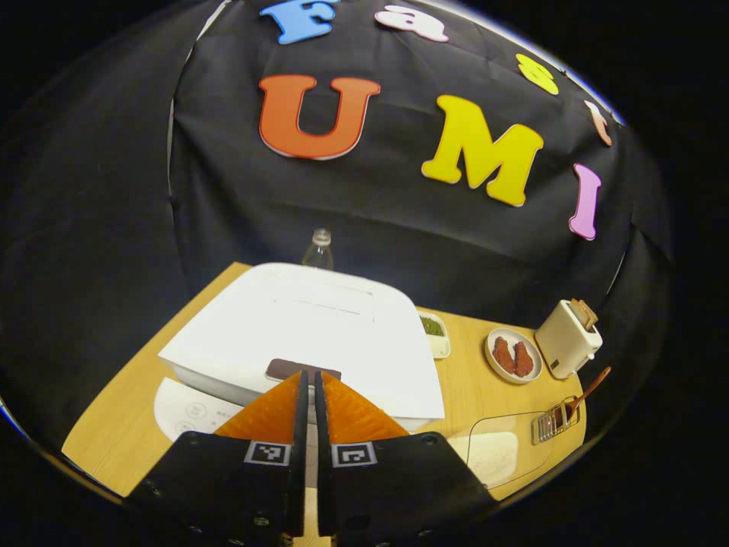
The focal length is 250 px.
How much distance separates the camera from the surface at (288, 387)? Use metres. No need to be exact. 0.12
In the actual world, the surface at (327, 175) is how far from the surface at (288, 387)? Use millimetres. 587
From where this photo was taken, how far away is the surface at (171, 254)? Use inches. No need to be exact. 25
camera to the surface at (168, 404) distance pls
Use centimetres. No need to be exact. 11
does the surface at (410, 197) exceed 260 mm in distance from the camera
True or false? True
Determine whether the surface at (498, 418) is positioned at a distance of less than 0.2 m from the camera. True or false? False
